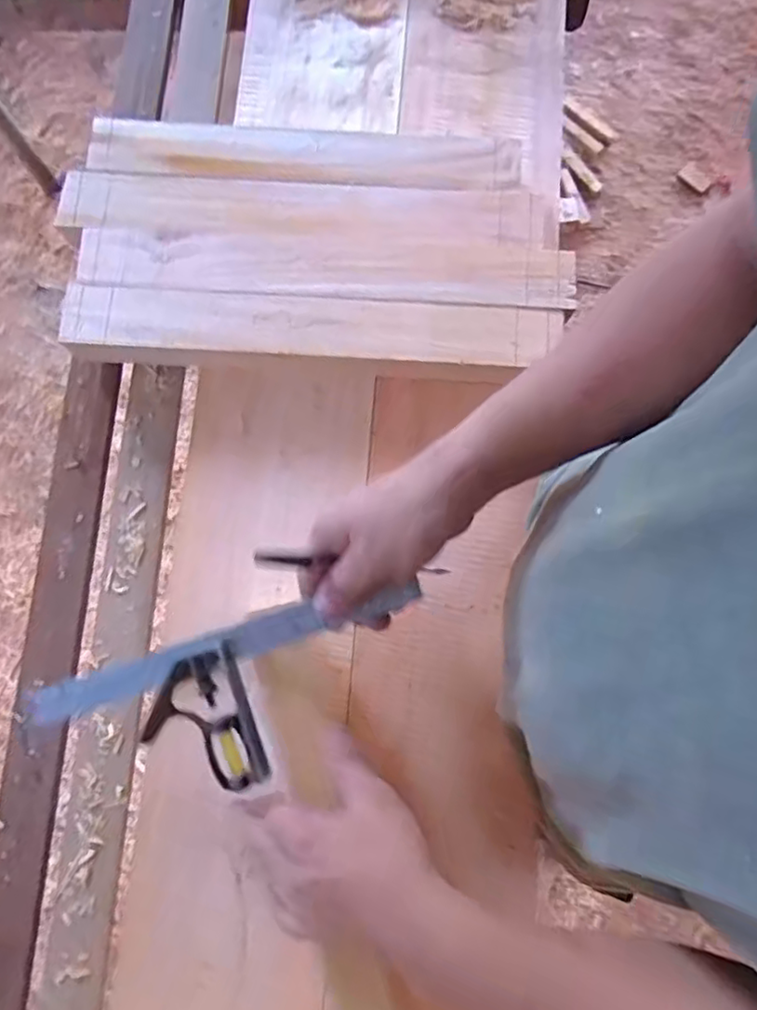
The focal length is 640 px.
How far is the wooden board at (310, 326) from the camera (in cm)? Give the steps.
Edge pixels: (60, 319), (550, 348)
Real size ≈ 40.5 cm
Size in pixels = √((550 - 60)² + (348 - 319)²) = 491 px
Depth = focal length · real size / size in pixels = 640 · 40.5 / 491 = 52.8 cm
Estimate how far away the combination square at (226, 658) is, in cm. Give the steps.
Edge pixels: (29, 718), (420, 584)
Real size ≈ 28.4 cm
Size in pixels = √((420 - 29)² + (718 - 584)²) = 413 px
Depth = focal length · real size / size in pixels = 640 · 28.4 / 413 = 44.0 cm
